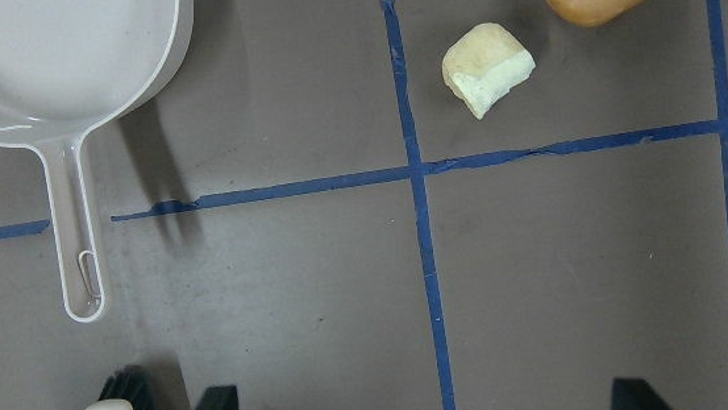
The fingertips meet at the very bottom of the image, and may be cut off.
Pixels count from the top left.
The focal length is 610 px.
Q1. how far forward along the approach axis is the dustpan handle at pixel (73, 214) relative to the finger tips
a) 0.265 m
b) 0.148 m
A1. a

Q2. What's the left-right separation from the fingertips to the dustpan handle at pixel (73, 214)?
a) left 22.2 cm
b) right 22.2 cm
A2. a

